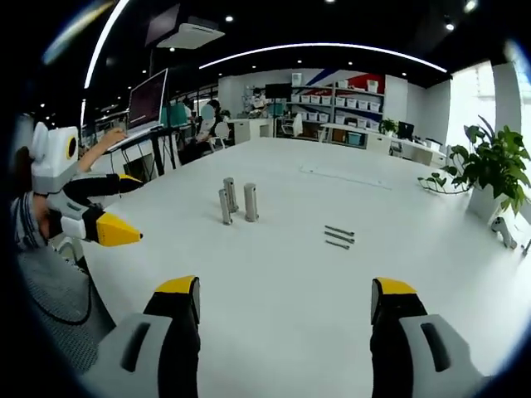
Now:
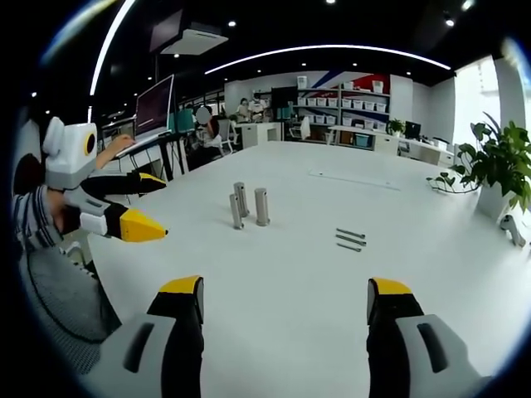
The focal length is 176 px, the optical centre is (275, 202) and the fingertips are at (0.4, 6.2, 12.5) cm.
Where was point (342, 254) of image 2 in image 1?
[331, 252]
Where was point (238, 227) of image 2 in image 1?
[227, 223]
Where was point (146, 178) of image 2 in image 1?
[125, 178]
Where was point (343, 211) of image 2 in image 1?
[334, 209]
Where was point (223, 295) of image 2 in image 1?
[214, 292]
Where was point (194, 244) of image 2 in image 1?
[183, 240]
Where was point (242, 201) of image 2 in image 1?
[231, 196]
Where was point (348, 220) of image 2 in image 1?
[337, 218]
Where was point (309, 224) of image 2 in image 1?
[298, 220]
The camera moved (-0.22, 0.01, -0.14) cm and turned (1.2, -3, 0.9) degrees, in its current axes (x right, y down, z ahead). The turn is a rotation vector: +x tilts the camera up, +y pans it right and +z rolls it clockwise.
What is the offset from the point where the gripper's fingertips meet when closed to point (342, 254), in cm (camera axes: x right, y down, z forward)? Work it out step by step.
Same point in image 1: (331, 252)
Lens distortion: small
Without the rotation = (331, 252) rotated by (-1.2, 3, -0.9) degrees = (343, 256)
Shift in y = 256 - 254 = 2 px, too small to triangulate
Depth by eye ≈ 23.3 cm
Right of the camera ≈ 9.6 cm
Down from the camera ≈ 7.5 cm
Offset = (right, down, depth) - fingertips = (9.6, 7.5, 23.3) - (0.4, 6.2, 12.5) = (9.2, 1.3, 10.8) cm
Between the fingers? no
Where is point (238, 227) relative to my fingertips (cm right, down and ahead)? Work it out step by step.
Same point in image 1: (227, 223)
Lens distortion: small
Without the rotation = (227, 223) rotated by (-1.2, 3, -0.9) degrees = (237, 227)
Shift in x = 237 - 238 = -1 px, too small to triangulate
Depth by eye ≈ 29.9 cm
Right of the camera ≈ -6.5 cm
Down from the camera ≈ 4.3 cm
Offset = (right, down, depth) - fingertips = (-6.5, 4.3, 29.9) - (0.4, 6.2, 12.5) = (-6.9, -1.9, 17.4) cm
Between the fingers? no
